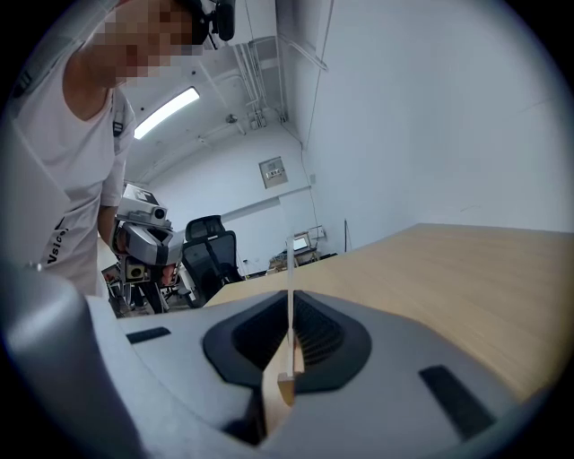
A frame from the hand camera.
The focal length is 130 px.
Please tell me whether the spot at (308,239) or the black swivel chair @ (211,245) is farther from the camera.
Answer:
the spot at (308,239)
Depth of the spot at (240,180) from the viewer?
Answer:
241 centimetres
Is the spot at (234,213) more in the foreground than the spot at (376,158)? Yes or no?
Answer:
no
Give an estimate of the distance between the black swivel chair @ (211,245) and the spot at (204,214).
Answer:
201 centimetres
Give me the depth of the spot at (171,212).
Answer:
255 centimetres
